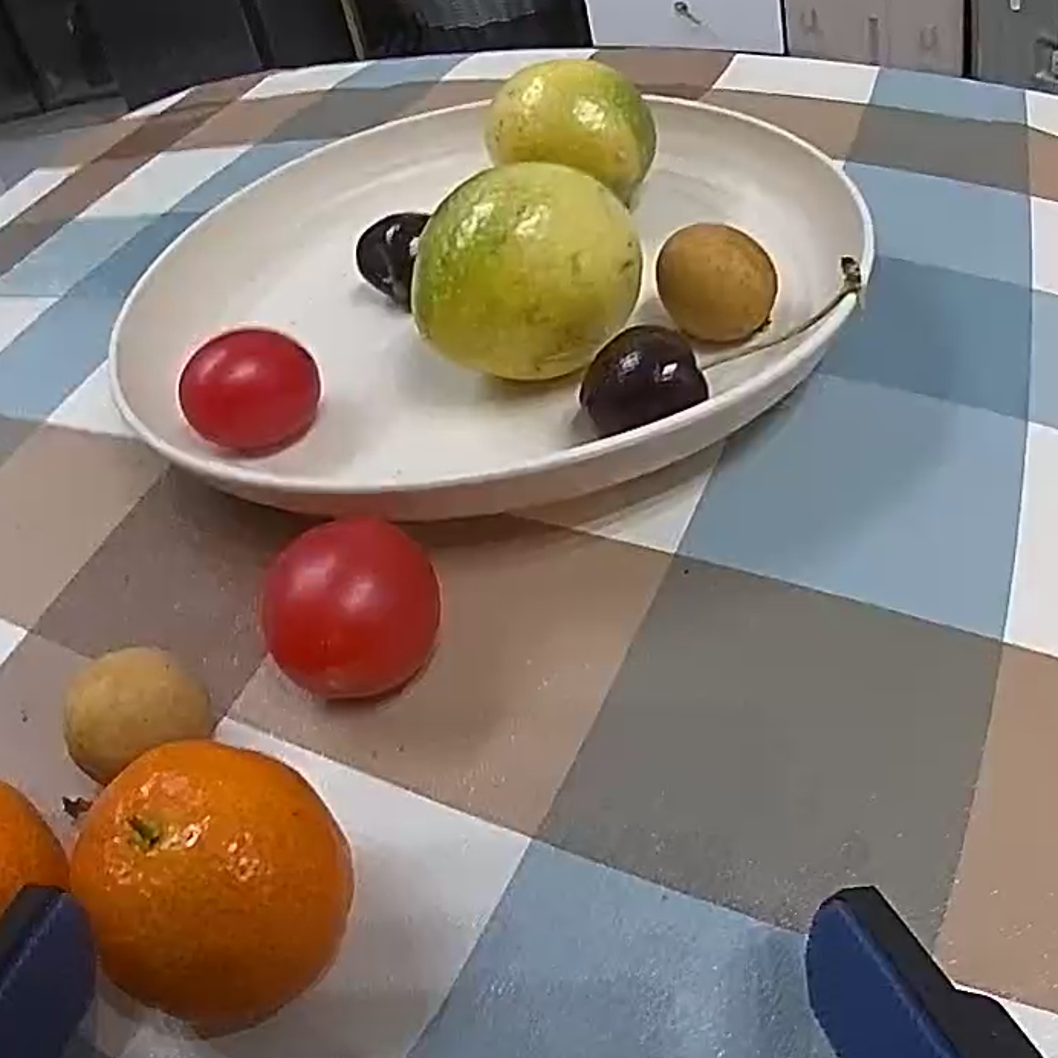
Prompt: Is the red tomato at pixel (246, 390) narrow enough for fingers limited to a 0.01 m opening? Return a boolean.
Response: False

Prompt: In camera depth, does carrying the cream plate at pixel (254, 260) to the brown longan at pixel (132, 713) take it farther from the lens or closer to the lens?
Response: Closer

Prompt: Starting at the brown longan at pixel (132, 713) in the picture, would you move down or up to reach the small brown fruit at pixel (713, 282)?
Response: Up

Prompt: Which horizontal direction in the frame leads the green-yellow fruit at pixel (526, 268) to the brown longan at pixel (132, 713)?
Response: Left

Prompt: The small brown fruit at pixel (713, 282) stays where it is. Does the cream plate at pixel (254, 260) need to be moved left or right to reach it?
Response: Right

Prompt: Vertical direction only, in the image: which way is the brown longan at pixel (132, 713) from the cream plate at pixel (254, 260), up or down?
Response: Down

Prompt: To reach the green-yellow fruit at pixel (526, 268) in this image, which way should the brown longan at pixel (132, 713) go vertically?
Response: Up

